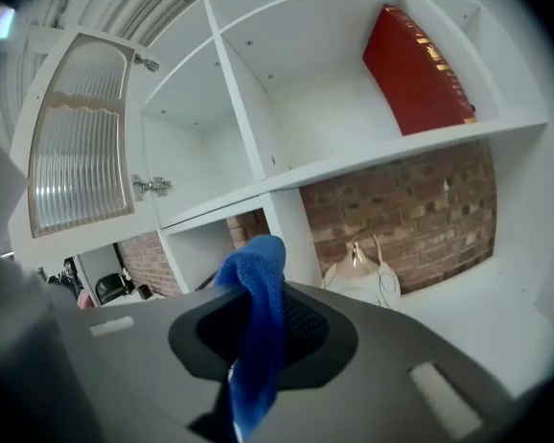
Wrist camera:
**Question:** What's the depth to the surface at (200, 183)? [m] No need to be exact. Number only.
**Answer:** 0.42

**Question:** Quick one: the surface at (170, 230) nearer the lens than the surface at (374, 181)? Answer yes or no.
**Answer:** Yes

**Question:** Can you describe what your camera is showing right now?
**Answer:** A blue cloth is held by the gripper in front of a white shelving unit with an open glass-panelled door, a red book-like item on a shelf, and a brick wall behind.

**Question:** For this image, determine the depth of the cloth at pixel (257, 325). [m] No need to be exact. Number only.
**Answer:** 0.09

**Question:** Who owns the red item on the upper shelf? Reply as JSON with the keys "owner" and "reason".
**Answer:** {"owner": null, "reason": "The photo doesn't show who owns it, so I can't tell."}

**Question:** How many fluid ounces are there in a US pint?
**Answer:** 16 US fluid ounces

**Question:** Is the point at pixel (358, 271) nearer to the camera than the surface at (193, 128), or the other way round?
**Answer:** point at pixel (358, 271)

